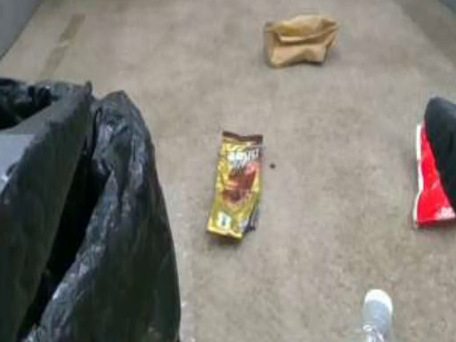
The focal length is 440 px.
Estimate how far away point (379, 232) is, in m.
0.650
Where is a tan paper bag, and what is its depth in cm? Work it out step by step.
Position in the image: (303, 38)
Edges: (266, 43), (336, 36)
Apparent span = √((336 − 266)² + (43 − 36)²) = 70 px
Physical span ≈ 17.0 cm
Depth = focal length × physical span ÷ apparent span = 440 × 17.0 ÷ 70 = 106.9 cm
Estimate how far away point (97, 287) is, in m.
0.236
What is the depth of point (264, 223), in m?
0.675
